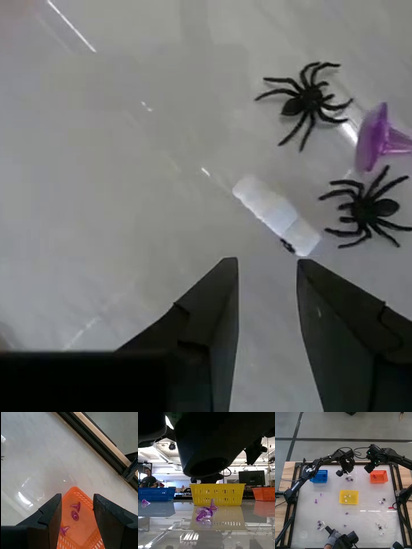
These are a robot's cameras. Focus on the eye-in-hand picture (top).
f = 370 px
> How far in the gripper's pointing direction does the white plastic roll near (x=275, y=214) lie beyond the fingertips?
1.2 inches
